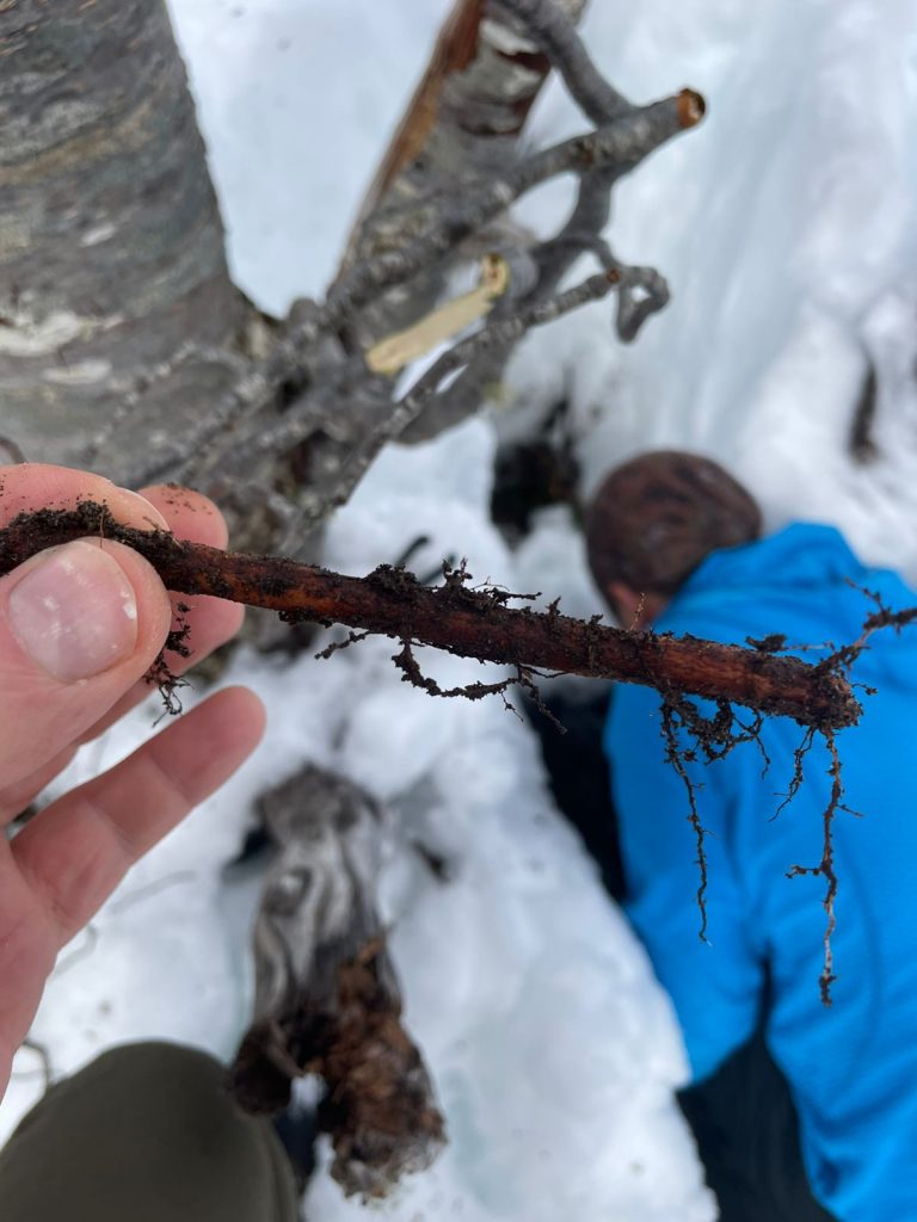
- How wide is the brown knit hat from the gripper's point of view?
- roughly 0.190 m
